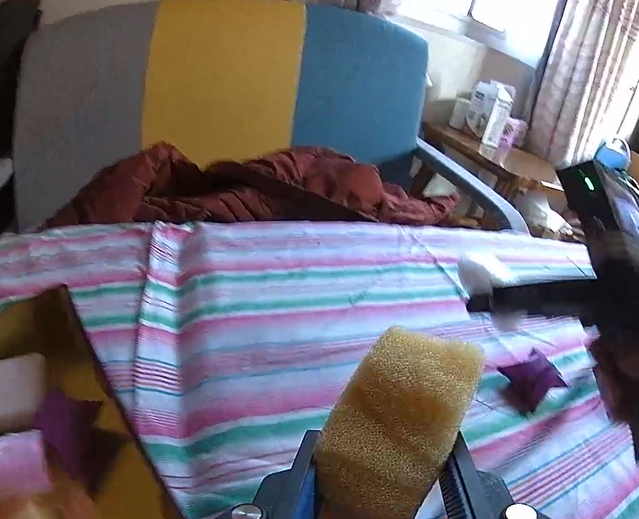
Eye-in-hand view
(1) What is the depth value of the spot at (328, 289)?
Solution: Approximately 0.407 metres
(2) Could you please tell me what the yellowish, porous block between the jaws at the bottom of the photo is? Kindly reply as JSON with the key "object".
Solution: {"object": "sponge"}
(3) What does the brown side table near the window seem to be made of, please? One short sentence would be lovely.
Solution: The side table seems to be made of wood.
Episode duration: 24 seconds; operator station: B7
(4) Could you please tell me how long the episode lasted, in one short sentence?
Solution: The episode lasted 24 seconds.
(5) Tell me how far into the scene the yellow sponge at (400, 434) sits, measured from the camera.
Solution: Approximately 0.097 metres
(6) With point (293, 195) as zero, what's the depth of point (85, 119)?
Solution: Approximately 0.199 metres
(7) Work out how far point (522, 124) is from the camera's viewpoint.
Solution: Approximately 1.385 metres
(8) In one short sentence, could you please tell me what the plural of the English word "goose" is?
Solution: The plural of "goose" is "geese".
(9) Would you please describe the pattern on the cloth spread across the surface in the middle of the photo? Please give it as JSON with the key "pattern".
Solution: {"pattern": "stripes"}
